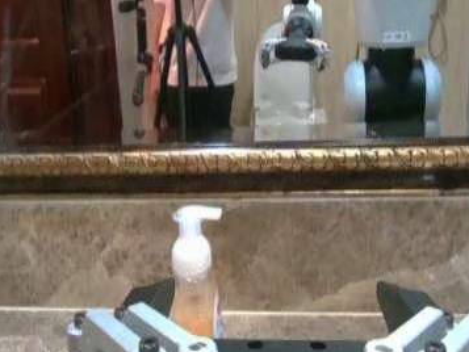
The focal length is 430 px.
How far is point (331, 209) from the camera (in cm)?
56.3
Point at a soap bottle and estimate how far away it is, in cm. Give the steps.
Position in the image: (195, 310)
Opposite edges: (172, 271), (213, 271)
Size in pixels = 213 - 172 = 41 px
Real size ≈ 4.5 cm
Depth = focal length × real size / size in pixels = 430 × 4.5 / 41 = 47.2 cm
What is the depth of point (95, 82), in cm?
198.0
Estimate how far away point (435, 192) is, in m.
0.546
